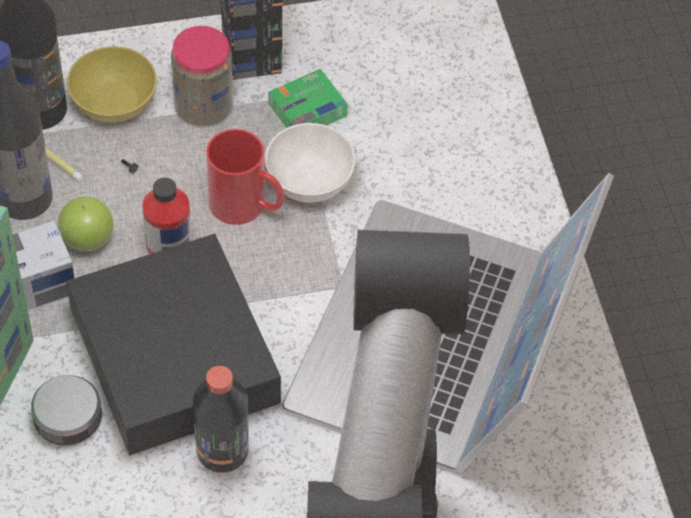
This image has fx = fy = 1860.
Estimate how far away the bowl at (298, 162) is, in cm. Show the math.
True size ≈ 11.9 cm
Endpoints: (265, 162), (354, 162)
Apparent size = 354 − 265 = 89 px
Depth = focal length × true size / apparent size = 1860 × 11.9 / 89 = 248.7 cm
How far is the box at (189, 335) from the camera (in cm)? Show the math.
True size ≈ 20.6 cm
Endpoints: (95, 369), (252, 314)
Apparent size = √((252 − 95)² + (369 − 314)²) = 166 px
Depth = focal length × true size / apparent size = 1860 × 20.6 / 166 = 230.8 cm
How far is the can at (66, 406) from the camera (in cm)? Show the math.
True size ≈ 8.8 cm
Endpoints: (66, 375), (66, 445)
Apparent size = 445 − 375 = 70 px
Depth = focal length × true size / apparent size = 1860 × 8.8 / 70 = 233.8 cm
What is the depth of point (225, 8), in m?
2.577
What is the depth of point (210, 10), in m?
3.503
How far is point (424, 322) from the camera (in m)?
1.763
